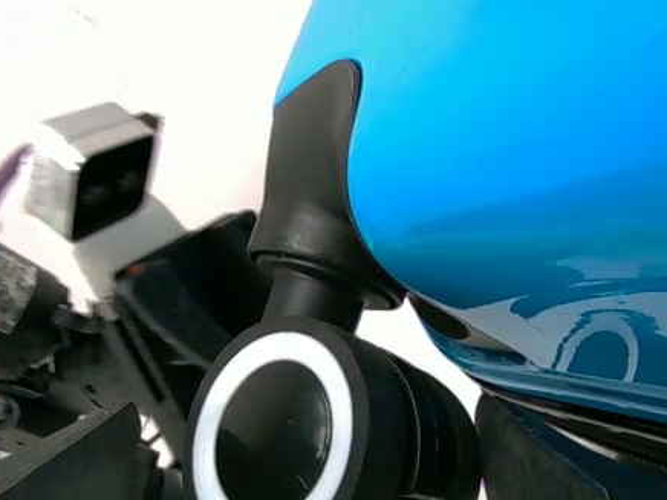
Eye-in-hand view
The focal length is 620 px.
Estimate depth: the twin wheel at pixel column 280, row 444. (in cm) A rough figure will do. Don't use digits.

Thirteen centimetres

